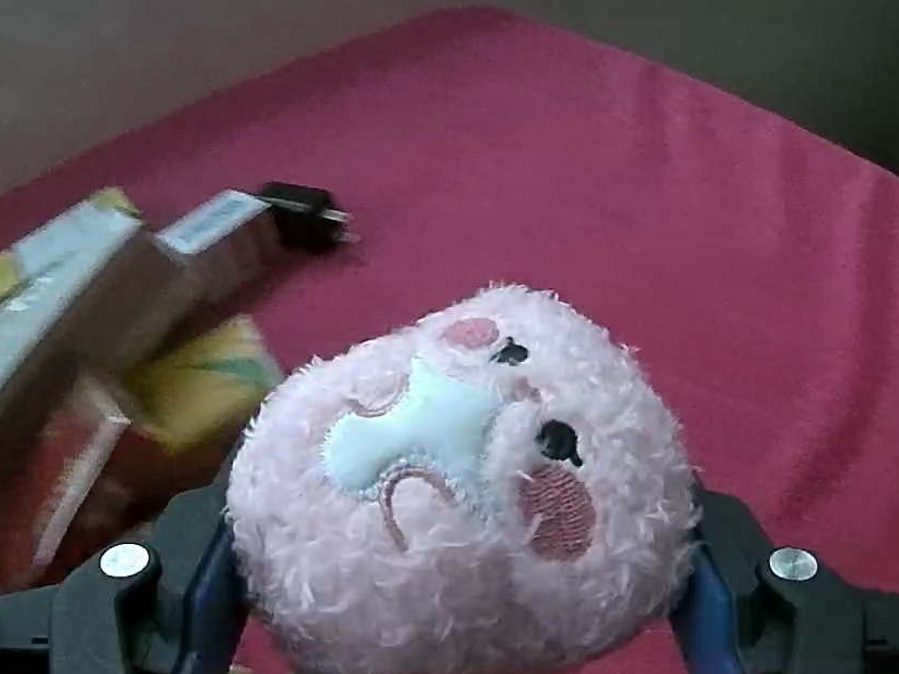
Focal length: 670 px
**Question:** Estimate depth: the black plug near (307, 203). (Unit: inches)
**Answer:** Approx. 13.4in.

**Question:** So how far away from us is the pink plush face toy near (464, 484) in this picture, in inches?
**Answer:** Approx. 3.1in.

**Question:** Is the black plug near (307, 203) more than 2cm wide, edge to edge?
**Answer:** Yes.

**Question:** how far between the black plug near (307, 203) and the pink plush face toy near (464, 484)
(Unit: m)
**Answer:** Approx. 0.278m.

